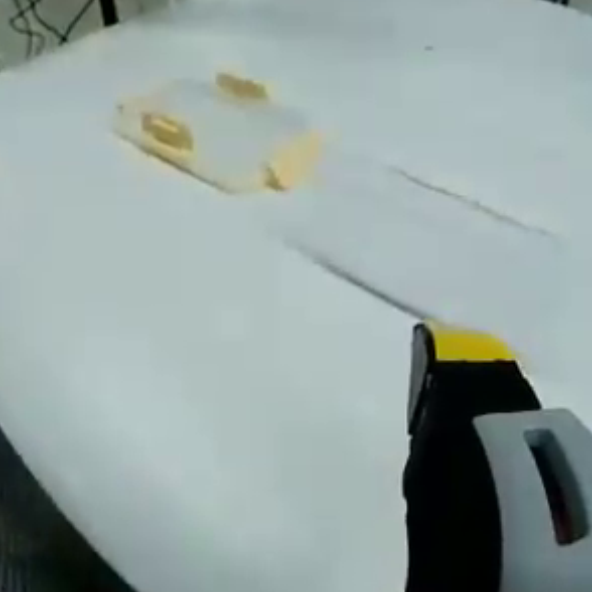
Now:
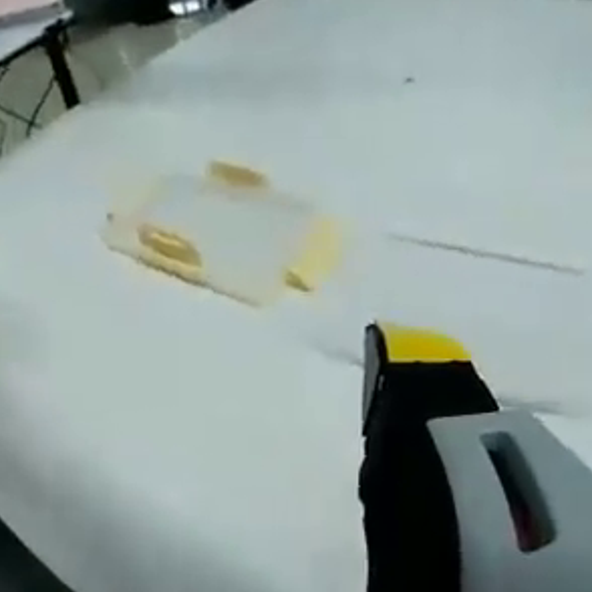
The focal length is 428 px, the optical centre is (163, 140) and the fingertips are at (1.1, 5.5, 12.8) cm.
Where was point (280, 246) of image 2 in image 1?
[267, 150]
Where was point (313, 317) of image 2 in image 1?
[284, 213]
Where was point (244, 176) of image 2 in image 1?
[248, 88]
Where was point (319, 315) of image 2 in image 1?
[290, 212]
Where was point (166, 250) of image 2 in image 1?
[163, 136]
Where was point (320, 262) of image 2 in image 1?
[299, 169]
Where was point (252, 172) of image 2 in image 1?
[255, 85]
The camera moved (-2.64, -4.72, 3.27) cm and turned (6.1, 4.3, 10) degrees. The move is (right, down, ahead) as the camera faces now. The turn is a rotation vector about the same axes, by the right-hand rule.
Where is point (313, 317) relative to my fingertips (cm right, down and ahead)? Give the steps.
In image 1: (284, 213)
Lens distortion: too large to triangulate
Depth by eye ~ 24.3 cm
Right of the camera ~ 9.5 cm
Down from the camera ~ 11.2 cm
Offset = (right, down, depth) - fingertips = (9.5, 11.2, 24.3) - (1.1, 5.5, 12.8) = (8.4, 5.7, 11.5) cm
Between the fingers? no
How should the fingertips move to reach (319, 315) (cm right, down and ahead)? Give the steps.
In image 1: (290, 212)
Lens distortion: too large to triangulate
Depth by eye ~ 24.3 cm
Right of the camera ~ 9.9 cm
Down from the camera ~ 11.1 cm
Offset = (right, down, depth) - fingertips = (9.9, 11.1, 24.3) - (1.1, 5.5, 12.8) = (8.8, 5.6, 11.5) cm
Between the fingers? no
